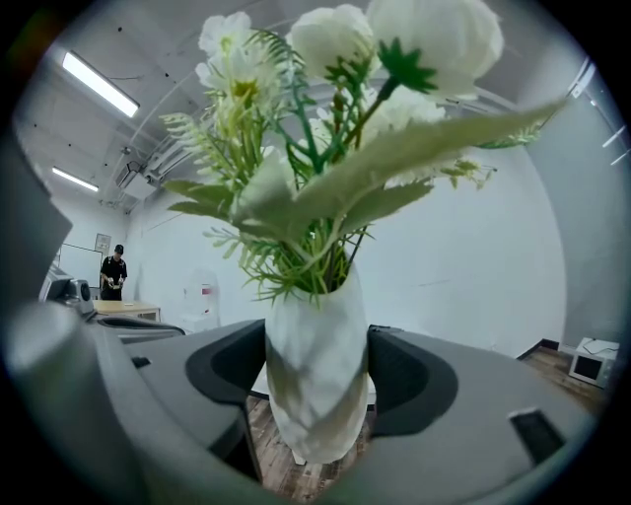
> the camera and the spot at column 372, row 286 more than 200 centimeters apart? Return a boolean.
False
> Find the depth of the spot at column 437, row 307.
The depth is 108 centimeters.
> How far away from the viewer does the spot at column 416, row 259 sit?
I'd say 120 centimeters.
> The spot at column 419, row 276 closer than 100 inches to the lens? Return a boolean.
True
